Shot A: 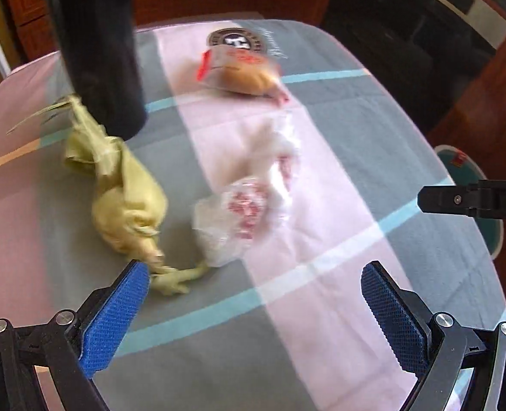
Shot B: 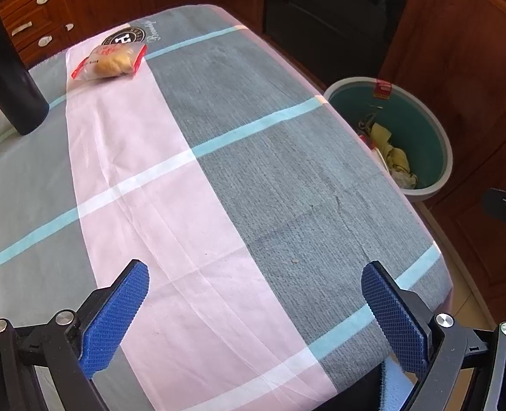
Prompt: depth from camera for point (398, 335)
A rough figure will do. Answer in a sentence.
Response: From where the picture was taken, point (398, 335) is about 75 millimeters away.

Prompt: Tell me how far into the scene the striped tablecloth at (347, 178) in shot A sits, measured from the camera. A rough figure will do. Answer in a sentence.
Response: The camera depth at the striped tablecloth at (347, 178) in shot A is 251 millimeters.

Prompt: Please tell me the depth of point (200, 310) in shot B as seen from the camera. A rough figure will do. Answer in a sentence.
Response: The image puts point (200, 310) in shot B at a depth of 192 millimeters.

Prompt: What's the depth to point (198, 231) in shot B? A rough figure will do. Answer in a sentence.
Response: Relative to the camera, point (198, 231) in shot B sits at a depth of 219 millimeters.

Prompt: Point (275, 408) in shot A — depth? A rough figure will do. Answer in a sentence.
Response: Measured from the camera, point (275, 408) in shot A is 151 millimeters away.

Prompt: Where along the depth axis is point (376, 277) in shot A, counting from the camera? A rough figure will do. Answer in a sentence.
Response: Looking through the camera, point (376, 277) in shot A is about 97 millimeters away.

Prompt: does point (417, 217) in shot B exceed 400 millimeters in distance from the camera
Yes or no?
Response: no

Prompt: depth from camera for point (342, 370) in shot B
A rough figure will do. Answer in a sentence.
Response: Point (342, 370) in shot B has a depth from the camera of 171 millimeters.

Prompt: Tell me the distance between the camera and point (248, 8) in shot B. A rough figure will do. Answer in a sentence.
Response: From where the picture was taken, point (248, 8) in shot B is about 965 millimeters away.

